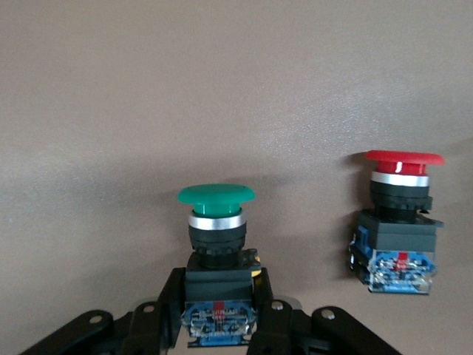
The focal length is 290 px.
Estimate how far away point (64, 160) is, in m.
0.175
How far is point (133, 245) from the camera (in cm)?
17.9
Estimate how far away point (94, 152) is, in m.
0.175
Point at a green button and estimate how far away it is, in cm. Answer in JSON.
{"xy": [214, 200], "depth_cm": 13.6}
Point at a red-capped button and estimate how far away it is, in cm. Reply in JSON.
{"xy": [393, 162], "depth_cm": 15.3}
